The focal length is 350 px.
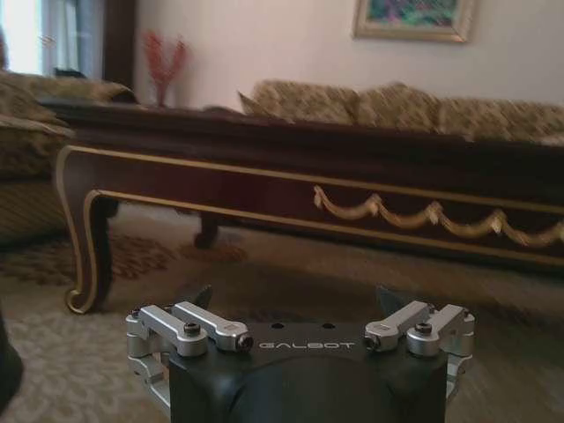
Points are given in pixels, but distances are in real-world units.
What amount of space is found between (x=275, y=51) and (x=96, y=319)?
8.015 ft

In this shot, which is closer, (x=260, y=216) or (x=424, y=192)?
(x=424, y=192)

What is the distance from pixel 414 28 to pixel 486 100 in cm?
74.9

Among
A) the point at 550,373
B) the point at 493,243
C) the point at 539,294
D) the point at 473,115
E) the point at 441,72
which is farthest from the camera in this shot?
the point at 441,72

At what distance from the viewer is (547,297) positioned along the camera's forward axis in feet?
4.558

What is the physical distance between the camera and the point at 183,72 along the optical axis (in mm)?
2868

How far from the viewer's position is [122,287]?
103.1 centimetres

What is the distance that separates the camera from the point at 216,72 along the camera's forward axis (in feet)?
9.223

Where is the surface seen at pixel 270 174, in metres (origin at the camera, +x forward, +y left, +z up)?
(0.695, 0.014, 0.079)

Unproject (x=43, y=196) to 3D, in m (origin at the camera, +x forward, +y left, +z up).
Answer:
(1.256, 0.861, 0.066)

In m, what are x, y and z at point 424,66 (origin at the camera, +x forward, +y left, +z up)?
(2.480, -1.062, 1.071)

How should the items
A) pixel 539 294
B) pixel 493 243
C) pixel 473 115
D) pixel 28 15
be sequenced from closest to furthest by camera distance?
pixel 493 243 → pixel 539 294 → pixel 473 115 → pixel 28 15

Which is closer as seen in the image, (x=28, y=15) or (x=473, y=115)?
(x=473, y=115)

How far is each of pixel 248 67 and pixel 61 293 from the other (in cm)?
230.9

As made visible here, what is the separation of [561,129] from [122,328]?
2.553 metres

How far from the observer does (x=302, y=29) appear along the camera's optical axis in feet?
8.600

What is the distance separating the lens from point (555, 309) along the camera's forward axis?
126.2 centimetres

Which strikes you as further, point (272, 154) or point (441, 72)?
point (441, 72)

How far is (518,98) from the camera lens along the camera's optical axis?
2377 millimetres

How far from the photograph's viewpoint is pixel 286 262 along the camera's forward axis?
146.2 cm

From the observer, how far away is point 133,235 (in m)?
1.568

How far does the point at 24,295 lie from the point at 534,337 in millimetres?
1446

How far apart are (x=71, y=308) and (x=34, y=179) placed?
0.606 meters
